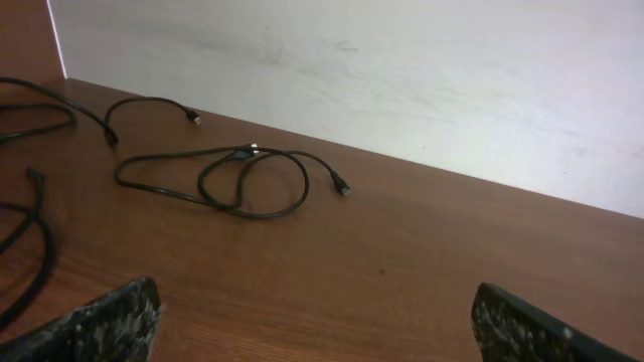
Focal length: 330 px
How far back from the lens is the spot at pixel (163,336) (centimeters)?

25 centimeters

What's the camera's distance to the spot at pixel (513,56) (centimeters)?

52 centimeters

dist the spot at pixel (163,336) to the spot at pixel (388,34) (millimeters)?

513 millimeters

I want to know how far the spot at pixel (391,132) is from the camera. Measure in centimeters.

61 centimeters

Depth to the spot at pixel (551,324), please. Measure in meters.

0.07 meters

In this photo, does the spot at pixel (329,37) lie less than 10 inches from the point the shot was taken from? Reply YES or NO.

NO

